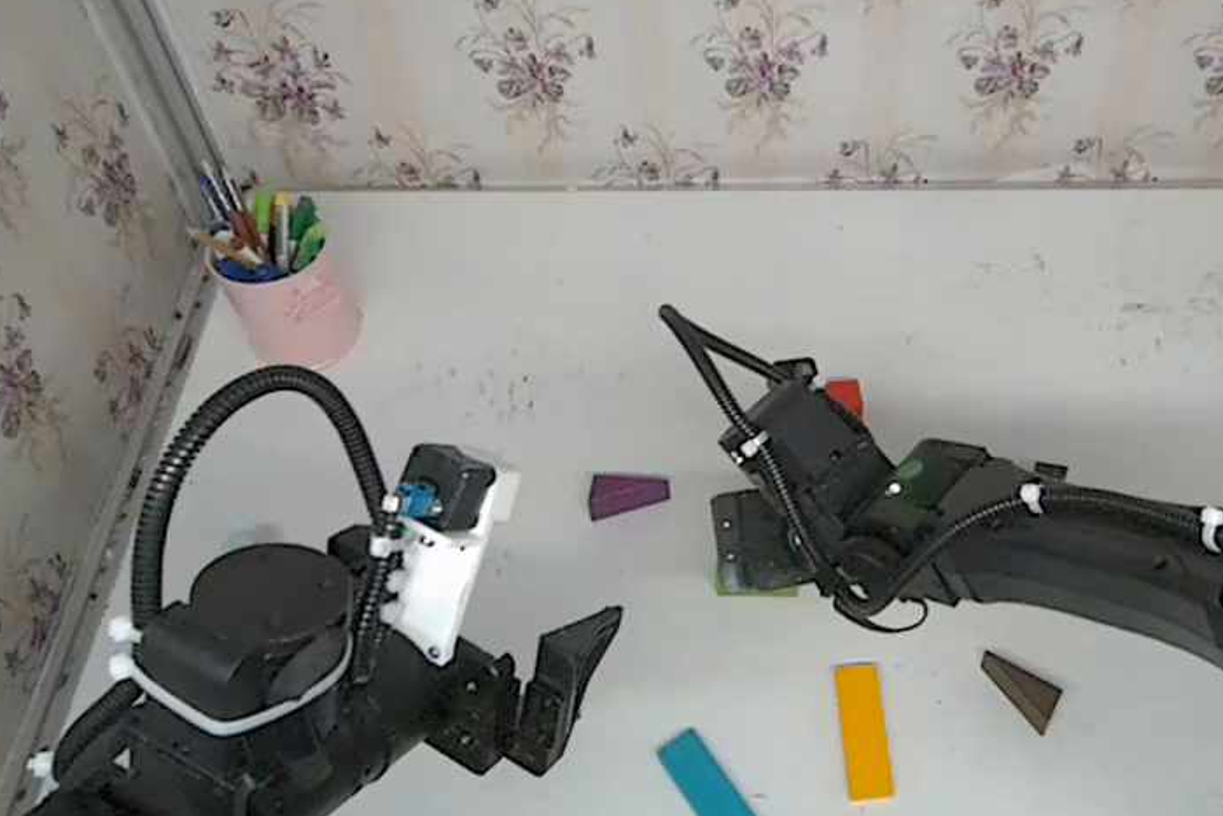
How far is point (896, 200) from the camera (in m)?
1.244
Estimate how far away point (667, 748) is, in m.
0.869
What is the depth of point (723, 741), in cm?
88.6
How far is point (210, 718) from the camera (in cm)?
44.7
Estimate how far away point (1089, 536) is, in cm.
59.2
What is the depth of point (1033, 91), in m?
1.198
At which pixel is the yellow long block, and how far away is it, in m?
(856, 687), 0.907 m
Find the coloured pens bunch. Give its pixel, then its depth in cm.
(251, 235), 104.1 cm
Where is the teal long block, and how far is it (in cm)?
(686, 755), 87.1 cm
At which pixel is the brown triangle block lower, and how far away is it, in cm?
(1036, 699), 88.2 cm
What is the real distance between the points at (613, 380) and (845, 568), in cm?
43.6
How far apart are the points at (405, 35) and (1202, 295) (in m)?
0.751
